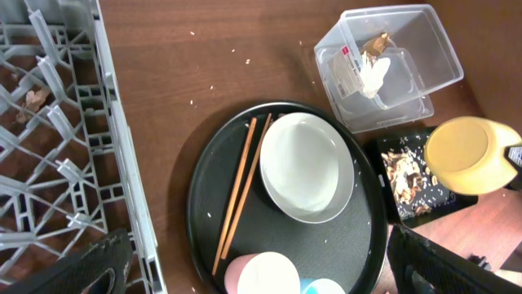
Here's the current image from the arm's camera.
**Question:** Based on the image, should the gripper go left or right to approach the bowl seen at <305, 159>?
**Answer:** right

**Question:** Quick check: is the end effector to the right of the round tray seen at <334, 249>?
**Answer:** No.

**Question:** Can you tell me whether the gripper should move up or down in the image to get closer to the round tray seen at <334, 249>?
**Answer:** down

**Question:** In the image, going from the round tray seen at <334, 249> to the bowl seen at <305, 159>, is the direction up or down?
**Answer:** up

